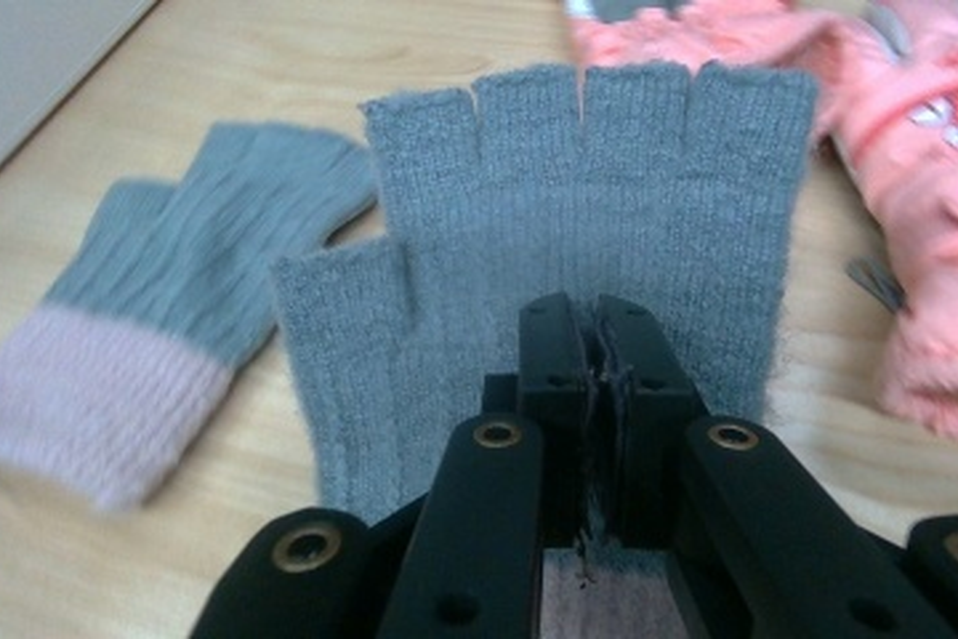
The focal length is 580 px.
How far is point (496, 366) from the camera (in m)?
0.118
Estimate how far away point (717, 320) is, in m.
0.124
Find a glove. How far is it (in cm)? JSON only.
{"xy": [91, 398], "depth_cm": 17.8}
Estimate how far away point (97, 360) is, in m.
0.186
